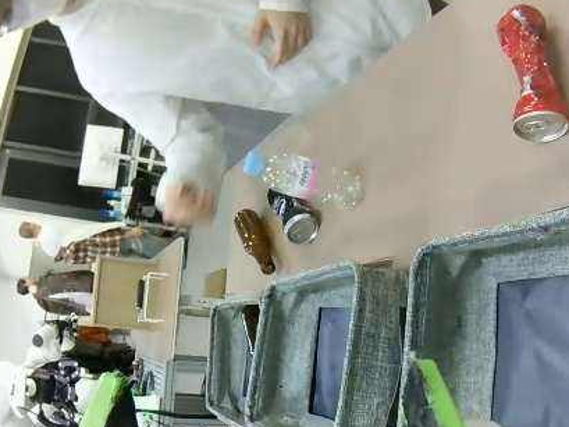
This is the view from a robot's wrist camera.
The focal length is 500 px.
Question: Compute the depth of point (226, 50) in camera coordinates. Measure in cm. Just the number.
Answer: 81.4

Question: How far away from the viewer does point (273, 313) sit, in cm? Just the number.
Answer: 76.4

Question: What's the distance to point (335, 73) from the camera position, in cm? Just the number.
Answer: 86.7

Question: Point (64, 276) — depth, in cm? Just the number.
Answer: 495.4

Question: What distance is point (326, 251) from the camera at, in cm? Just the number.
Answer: 79.2

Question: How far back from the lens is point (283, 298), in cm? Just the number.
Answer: 76.9

